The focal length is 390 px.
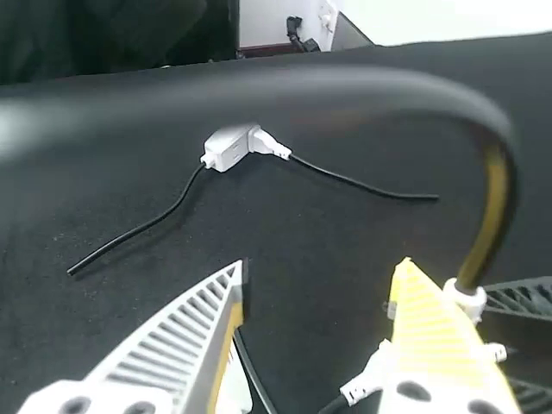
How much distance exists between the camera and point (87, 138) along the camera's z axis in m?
0.35

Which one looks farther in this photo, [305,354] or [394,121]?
[394,121]

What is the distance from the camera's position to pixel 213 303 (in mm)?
104

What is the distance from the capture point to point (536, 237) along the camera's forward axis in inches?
11.91

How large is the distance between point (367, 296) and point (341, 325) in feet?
0.10

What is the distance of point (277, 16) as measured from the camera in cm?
165.0

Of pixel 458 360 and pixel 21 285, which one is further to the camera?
pixel 21 285

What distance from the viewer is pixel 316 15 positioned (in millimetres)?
1633

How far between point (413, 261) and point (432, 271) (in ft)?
0.04

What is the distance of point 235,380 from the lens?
8.61 inches

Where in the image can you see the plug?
(372, 376)

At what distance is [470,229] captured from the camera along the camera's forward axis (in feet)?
1.00

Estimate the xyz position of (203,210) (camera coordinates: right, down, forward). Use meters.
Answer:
(-0.048, 0.007, 0.302)

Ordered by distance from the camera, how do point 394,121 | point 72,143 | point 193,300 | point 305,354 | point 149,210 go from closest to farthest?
1. point 193,300
2. point 305,354
3. point 149,210
4. point 72,143
5. point 394,121

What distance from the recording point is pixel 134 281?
0.26m

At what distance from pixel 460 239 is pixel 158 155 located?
0.827 ft

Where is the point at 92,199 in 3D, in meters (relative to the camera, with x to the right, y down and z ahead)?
(-0.134, -0.002, 0.303)

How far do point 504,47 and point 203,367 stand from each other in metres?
0.56
